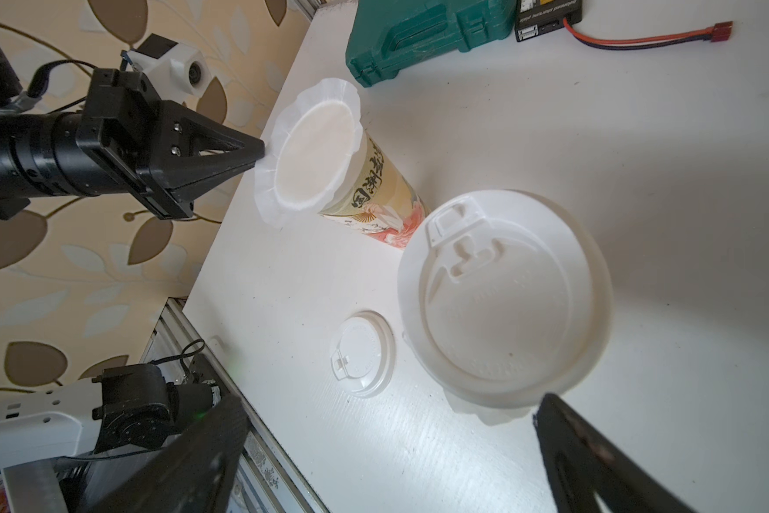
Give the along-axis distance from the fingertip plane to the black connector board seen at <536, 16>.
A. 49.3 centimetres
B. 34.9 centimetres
B
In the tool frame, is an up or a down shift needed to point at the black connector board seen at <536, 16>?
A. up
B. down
A
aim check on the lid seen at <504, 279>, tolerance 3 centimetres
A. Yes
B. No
B
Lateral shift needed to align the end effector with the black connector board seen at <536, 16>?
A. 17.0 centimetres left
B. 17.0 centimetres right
B
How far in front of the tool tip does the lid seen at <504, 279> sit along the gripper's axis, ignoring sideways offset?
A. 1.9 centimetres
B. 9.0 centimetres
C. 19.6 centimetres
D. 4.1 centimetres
D
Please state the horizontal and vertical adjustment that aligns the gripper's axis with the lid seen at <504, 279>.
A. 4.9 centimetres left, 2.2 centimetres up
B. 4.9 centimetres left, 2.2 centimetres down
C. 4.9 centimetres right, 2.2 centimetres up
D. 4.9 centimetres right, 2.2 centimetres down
C
